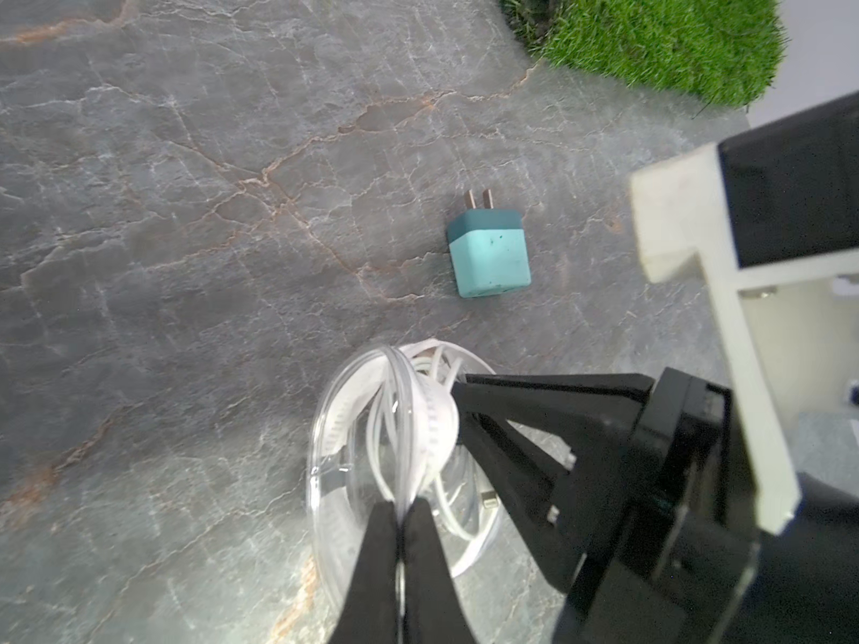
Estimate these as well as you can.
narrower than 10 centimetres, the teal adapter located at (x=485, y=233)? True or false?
True.
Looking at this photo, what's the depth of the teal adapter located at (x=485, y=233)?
~20.7 centimetres.
